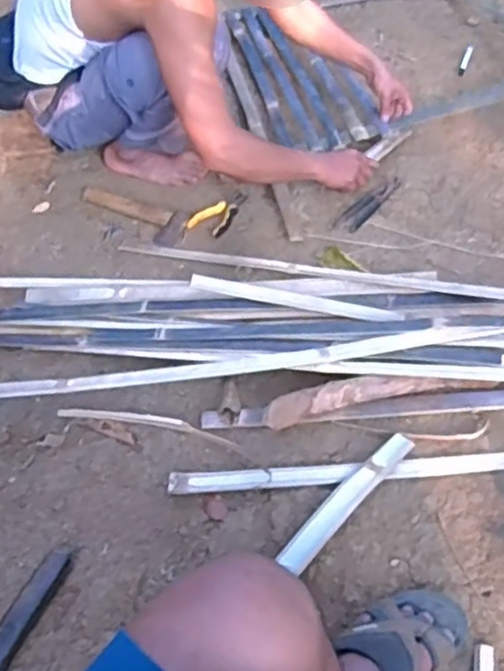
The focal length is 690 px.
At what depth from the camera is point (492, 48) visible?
194.7 cm

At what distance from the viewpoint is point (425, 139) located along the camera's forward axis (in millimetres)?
1643

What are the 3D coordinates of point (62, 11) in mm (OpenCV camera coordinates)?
(-343, -594, 1299)

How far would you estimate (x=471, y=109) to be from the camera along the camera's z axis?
168.7 centimetres

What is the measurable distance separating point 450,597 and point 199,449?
16.77 inches

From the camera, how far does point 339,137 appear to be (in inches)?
63.60

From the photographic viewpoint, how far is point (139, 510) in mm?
1003

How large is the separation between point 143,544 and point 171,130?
942 millimetres

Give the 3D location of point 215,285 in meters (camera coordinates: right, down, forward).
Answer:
(-0.064, -0.094, 1.281)

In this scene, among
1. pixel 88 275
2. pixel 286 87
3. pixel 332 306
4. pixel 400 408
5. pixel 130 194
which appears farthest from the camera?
pixel 286 87

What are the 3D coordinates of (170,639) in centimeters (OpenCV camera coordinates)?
(-4.7, 17.7, 39.8)

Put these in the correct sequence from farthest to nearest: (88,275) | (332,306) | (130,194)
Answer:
(130,194) > (88,275) > (332,306)

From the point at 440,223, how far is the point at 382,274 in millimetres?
234

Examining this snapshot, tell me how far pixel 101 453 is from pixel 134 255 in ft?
1.61

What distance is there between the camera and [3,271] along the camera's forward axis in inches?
56.12

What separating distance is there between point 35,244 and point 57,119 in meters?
0.26

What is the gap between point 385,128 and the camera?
162.7 centimetres

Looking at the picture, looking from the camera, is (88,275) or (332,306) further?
(88,275)

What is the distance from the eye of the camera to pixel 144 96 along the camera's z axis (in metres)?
1.37

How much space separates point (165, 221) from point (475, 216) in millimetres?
659

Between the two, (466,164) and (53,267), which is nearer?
(53,267)

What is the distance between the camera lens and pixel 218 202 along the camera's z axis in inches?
59.33

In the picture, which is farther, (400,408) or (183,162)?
(183,162)
